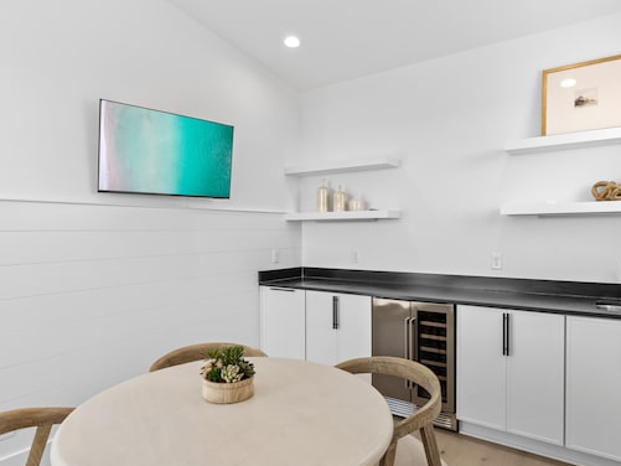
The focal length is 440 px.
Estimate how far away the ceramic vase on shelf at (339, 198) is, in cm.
384.4
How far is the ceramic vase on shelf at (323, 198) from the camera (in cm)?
390.4
